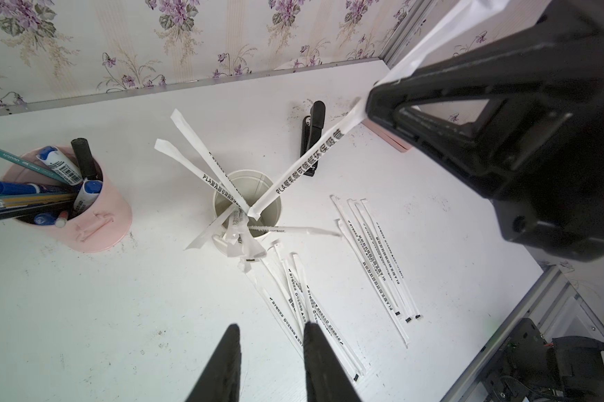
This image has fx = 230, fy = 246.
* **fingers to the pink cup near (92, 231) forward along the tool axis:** 17.3 cm
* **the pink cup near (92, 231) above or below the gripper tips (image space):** above
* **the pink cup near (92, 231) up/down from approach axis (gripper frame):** down 6.6 cm
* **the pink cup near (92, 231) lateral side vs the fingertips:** left
